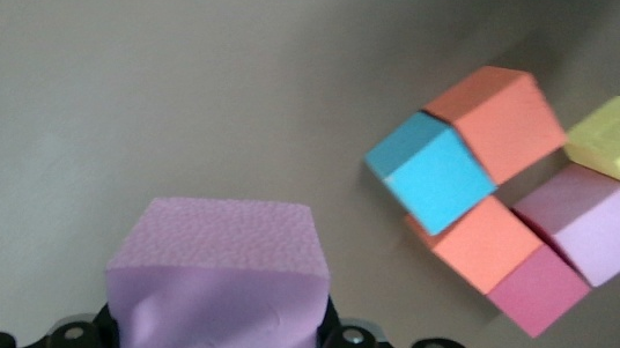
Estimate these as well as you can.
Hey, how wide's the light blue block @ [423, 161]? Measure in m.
About 0.080 m.

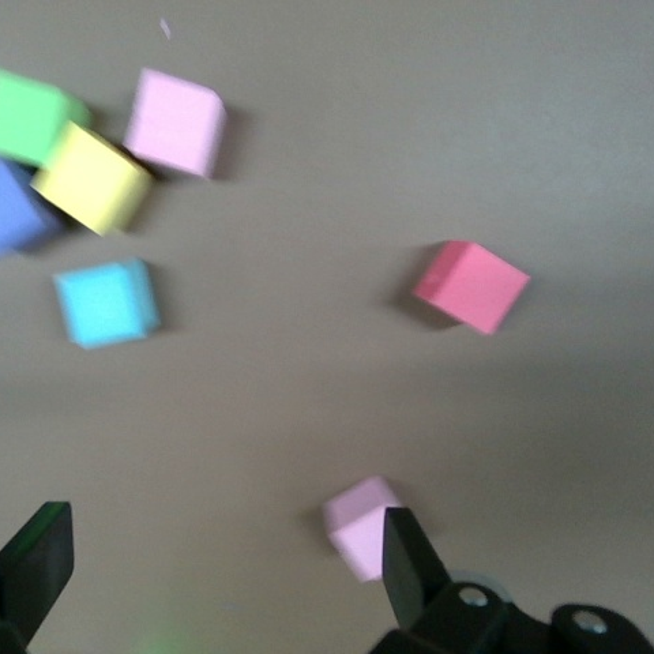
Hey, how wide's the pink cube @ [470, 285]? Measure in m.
About 0.083 m.

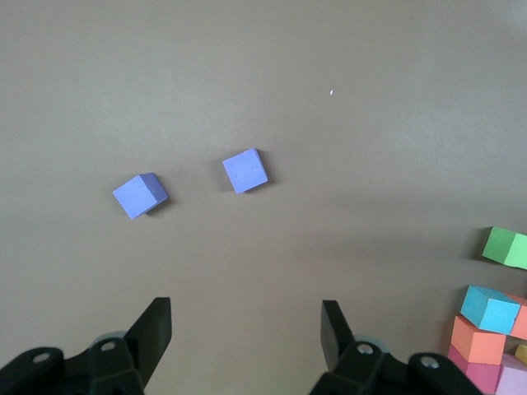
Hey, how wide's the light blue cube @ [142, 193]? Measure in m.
About 0.078 m.

